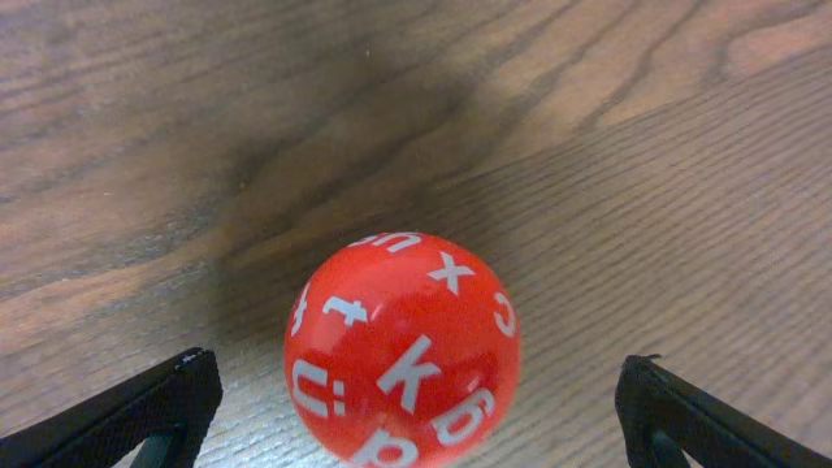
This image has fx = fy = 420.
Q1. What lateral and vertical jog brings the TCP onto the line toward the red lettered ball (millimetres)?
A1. left by 2 millimeters / up by 11 millimeters

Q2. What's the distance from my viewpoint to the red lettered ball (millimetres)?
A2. 87 millimeters

